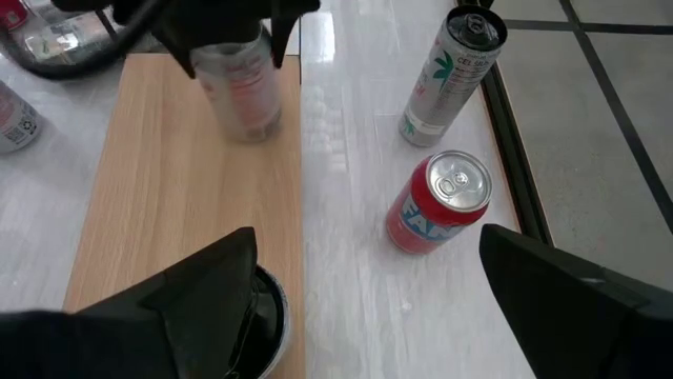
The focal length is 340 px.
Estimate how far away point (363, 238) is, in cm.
37.0
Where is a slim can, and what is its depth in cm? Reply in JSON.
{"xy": [470, 38], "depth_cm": 29.1}
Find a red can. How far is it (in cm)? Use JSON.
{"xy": [440, 204], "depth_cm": 26.2}
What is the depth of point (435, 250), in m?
0.372
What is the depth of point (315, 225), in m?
0.371
